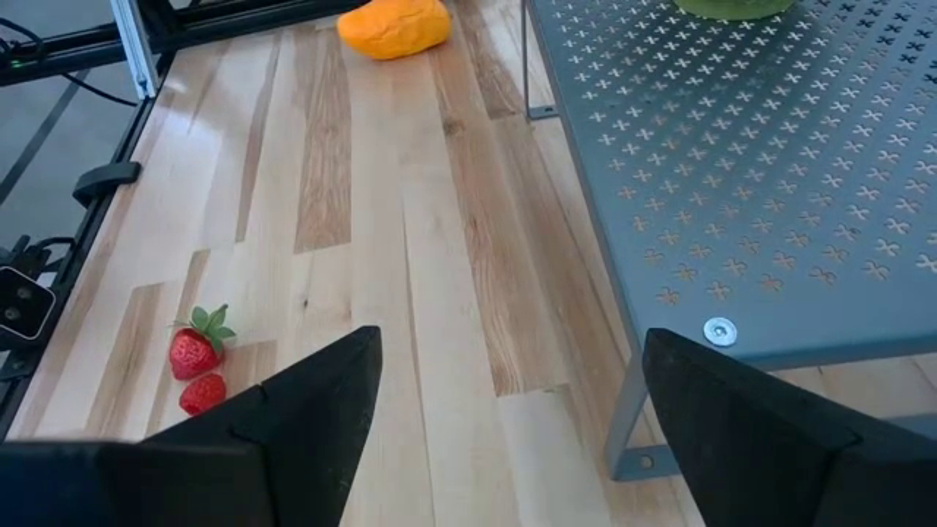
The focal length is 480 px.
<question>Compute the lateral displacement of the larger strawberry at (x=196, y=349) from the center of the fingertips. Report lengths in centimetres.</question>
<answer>Left 18.6 centimetres.</answer>
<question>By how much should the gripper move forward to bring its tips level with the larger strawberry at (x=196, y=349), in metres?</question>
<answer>0.169 metres.</answer>
